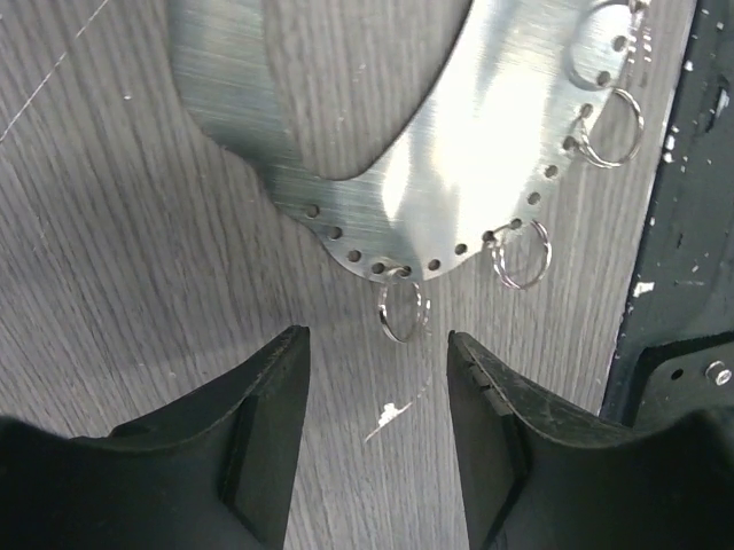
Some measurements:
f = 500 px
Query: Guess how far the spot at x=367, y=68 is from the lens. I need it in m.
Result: 0.125
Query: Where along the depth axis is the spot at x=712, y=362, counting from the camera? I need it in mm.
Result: 214
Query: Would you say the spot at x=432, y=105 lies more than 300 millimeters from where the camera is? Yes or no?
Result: No.
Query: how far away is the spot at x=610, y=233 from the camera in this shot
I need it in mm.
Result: 172
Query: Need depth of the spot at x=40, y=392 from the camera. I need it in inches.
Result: 5.7
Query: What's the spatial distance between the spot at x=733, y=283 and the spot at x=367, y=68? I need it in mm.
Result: 179
